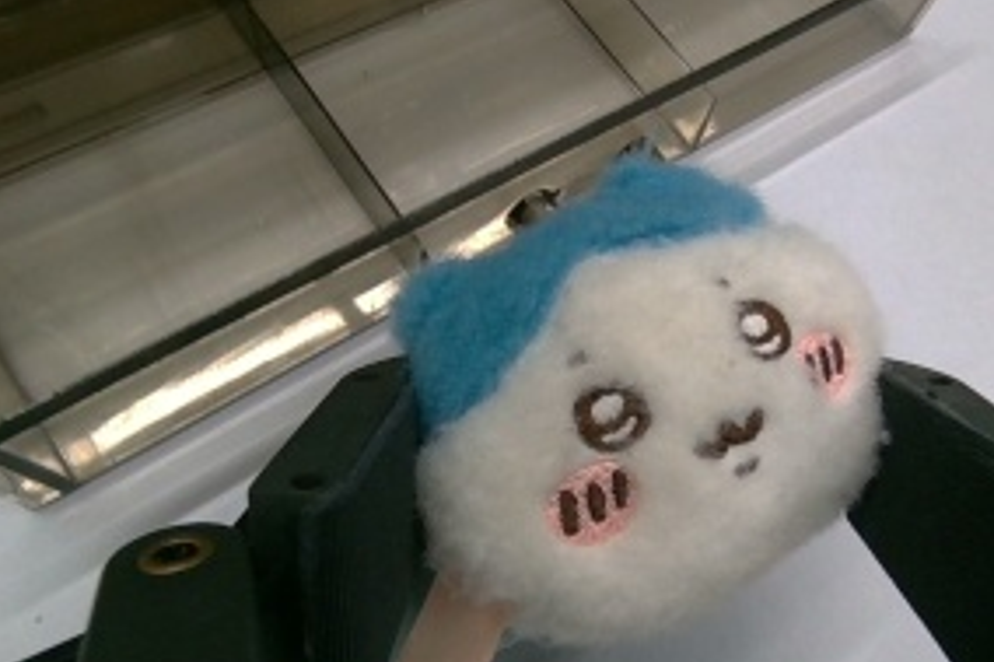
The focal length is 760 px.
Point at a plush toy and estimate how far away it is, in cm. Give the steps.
Location: (642, 352)
Edge pixels: (426, 515), (856, 280)
Span in pixels = sqrt((856 - 426)^2 + (515 - 280)^2) = 490 px
True span ≈ 5.8 cm
Depth = focal length * true span / span in pixels = 760 * 5.8 / 490 = 9.0 cm
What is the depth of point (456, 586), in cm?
8.7
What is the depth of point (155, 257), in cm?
14.9
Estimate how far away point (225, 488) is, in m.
0.137
